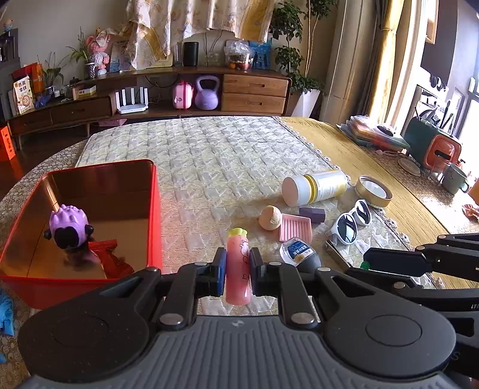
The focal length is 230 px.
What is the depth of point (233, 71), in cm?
146.6
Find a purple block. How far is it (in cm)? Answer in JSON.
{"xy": [312, 214], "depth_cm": 30.1}
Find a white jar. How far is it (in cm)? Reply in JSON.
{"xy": [314, 187], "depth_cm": 31.0}
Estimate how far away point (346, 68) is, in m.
1.426
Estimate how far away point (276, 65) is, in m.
1.655
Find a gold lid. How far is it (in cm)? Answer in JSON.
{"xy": [373, 191], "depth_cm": 35.9}
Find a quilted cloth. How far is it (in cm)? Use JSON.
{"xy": [210, 161], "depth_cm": 41.0}
